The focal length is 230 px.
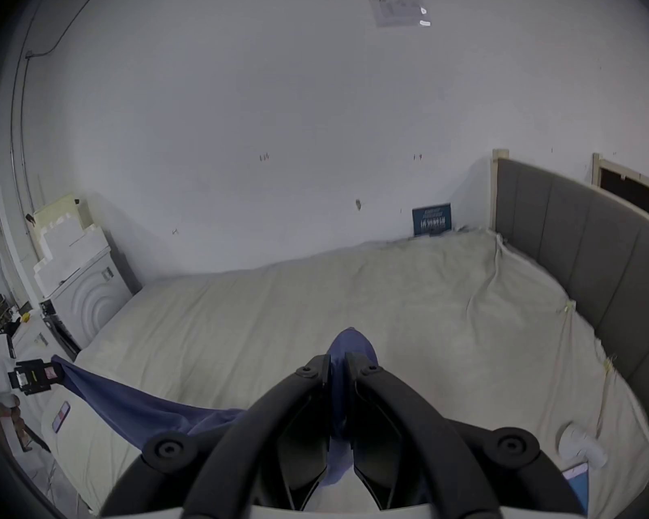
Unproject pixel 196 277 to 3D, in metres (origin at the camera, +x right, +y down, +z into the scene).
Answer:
(-0.704, 0.102, 1.145)

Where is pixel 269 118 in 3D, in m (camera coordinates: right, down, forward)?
(-0.232, -0.562, 0.800)

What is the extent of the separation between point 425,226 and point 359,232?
0.296 m

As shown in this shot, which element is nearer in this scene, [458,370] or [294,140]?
[458,370]

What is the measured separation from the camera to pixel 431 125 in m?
0.739

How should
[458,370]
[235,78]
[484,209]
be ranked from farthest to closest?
[484,209]
[235,78]
[458,370]

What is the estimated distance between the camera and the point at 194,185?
0.970 metres

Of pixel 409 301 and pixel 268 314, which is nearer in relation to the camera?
pixel 409 301

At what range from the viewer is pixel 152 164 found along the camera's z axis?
0.927 meters

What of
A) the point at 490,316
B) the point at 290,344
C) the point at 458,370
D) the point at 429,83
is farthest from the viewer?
the point at 429,83

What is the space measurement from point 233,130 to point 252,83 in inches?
8.58

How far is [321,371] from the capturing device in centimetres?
8.9

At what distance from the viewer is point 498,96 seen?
61.0 cm

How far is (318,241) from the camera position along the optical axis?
1041 mm

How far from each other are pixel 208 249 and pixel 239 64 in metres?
0.901

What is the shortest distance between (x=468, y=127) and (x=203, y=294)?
4.433ft

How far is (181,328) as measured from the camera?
0.750 meters

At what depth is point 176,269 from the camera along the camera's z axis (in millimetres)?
1234

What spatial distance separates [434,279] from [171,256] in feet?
4.498

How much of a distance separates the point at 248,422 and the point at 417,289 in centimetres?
64.7

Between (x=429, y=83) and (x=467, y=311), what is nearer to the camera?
(x=467, y=311)

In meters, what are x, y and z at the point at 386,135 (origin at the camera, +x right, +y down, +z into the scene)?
(0.235, -0.484, 0.786)

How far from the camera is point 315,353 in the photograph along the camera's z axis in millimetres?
538
